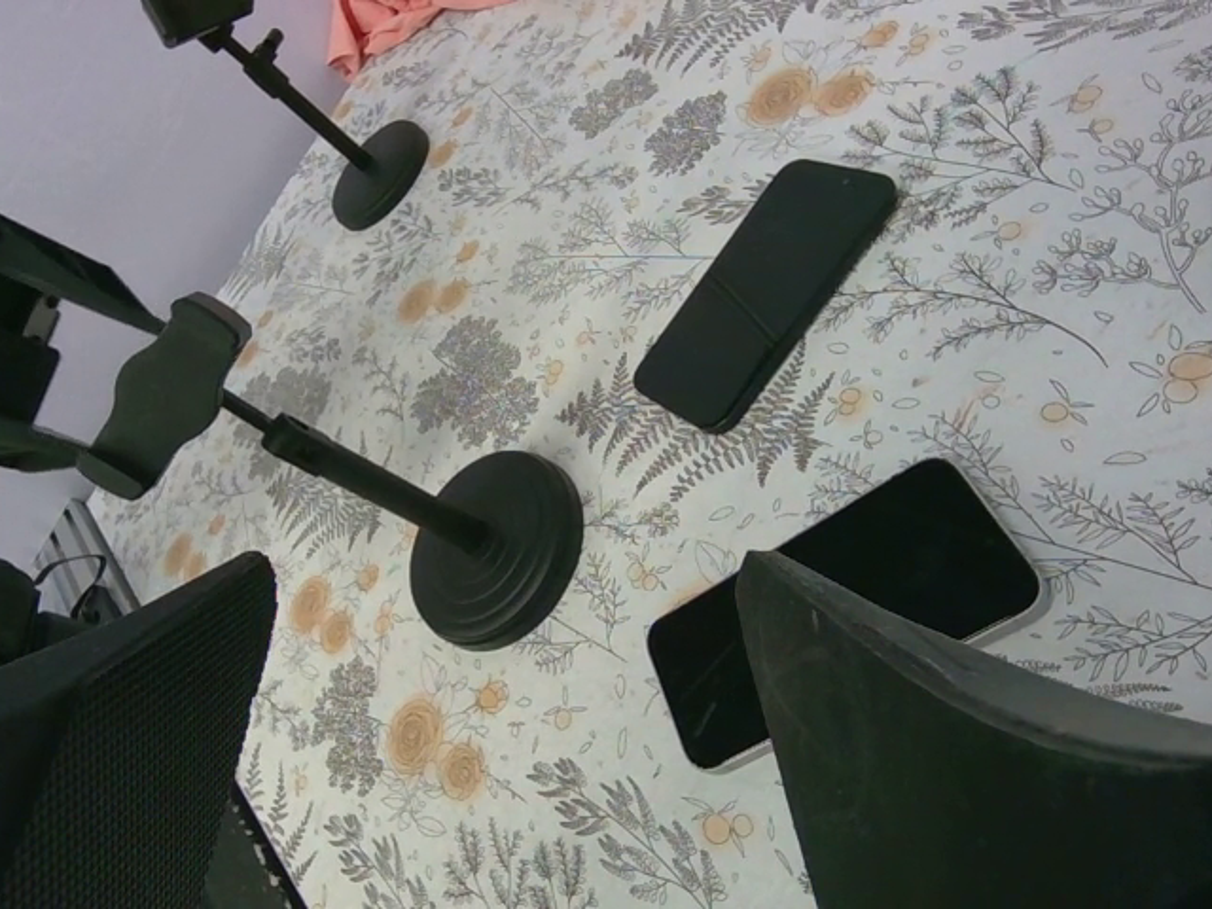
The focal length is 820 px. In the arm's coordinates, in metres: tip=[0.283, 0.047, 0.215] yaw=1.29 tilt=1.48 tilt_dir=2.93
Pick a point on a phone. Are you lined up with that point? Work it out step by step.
Phone: at (820, 213)
Going straight down, the gripper lands at: (886, 769)
Gap right in the image ≈ 0.036 m (measured parallel to the ground, though from here the point appears left of the landing spot)
Gap up in the image ≈ 0.254 m
Image right, in the arm's axes = (cos(yaw), sin(yaw)) = (cos(1.29), sin(1.29)) = (0.277, 0.961)
Image up, in the arm's axes = (-sin(yaw), cos(yaw)) = (-0.961, 0.277)
Move = gap right × image right + gap up × image up = 0.036 × (0.277, 0.961) + 0.254 × (-0.961, 0.277) = (-0.234, 0.105) m
Target = tip + move = (0.283, 0.047) + (-0.234, 0.105) = (0.049, 0.152) m
Distance to move = √((-0.234)² + 0.105²) = 0.256 m
Lined up (within 0.02 m)? 0.256 ≥ 0.02, so no
